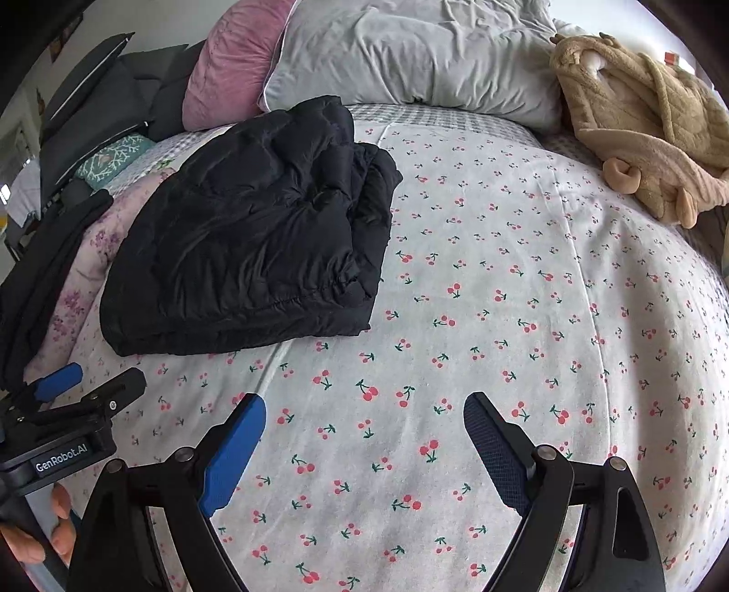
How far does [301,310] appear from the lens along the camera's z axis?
0.585 feet

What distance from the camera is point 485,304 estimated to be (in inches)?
8.71

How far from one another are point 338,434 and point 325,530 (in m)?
0.068

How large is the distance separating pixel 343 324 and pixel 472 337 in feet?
0.326

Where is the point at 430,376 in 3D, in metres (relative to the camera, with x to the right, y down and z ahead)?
(0.045, 0.042, 0.194)

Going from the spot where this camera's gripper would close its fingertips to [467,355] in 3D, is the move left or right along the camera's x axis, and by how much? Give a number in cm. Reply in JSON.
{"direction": "right", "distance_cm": 7.4}

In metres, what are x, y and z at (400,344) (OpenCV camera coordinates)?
(0.026, 0.020, 0.209)

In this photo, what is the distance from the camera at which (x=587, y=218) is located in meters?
0.261

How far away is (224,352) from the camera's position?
20.6 cm

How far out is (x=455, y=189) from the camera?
299 millimetres

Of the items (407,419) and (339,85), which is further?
(339,85)

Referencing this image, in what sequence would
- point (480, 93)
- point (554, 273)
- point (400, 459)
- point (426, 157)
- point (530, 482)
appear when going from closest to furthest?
1. point (530, 482)
2. point (400, 459)
3. point (554, 273)
4. point (426, 157)
5. point (480, 93)

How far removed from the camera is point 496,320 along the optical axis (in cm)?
21.3

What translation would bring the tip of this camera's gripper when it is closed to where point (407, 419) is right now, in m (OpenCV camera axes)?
(0.027, 0.032, 0.049)

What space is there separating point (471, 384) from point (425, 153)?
1.039ft

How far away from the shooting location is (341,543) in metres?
0.134

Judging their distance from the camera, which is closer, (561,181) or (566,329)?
(566,329)

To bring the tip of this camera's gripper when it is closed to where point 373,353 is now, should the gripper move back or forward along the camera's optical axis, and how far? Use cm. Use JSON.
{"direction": "forward", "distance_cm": 7.8}

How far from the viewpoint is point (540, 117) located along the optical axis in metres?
0.473

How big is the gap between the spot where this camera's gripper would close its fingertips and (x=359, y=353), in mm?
79

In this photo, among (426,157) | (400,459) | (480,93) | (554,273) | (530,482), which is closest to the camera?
(530,482)

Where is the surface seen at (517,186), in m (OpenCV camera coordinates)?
(0.195, -0.168, 0.298)

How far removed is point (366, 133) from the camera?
0.384m

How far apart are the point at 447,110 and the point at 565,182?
0.369 meters

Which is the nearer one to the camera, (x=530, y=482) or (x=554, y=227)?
(x=530, y=482)

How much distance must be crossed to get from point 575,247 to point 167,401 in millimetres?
432

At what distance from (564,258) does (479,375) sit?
0.170 metres
